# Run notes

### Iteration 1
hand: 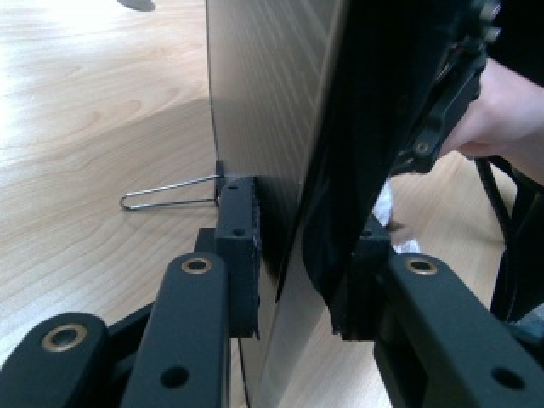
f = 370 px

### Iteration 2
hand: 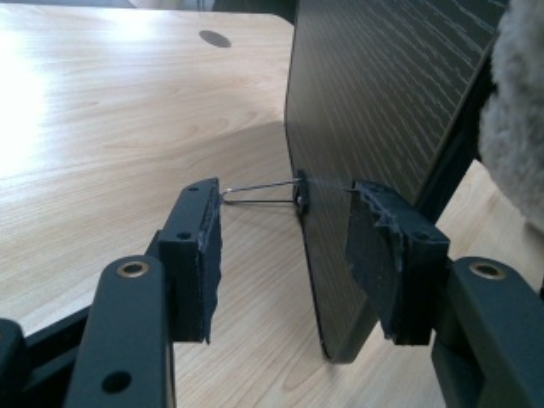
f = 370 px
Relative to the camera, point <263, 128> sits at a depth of 16.3 in.
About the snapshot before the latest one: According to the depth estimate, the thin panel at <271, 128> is 3.5 in from the camera.
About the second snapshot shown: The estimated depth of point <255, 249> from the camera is 11.3 in.
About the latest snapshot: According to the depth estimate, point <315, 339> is 10.0 in from the camera.
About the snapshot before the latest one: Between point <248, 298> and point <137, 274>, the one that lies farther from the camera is point <137, 274>.
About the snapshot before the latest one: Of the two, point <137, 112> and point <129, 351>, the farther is point <137, 112>.
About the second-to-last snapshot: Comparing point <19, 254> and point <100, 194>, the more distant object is point <100, 194>.
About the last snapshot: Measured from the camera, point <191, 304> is 3.1 in away.
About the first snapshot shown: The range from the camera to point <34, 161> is 9.6 in.
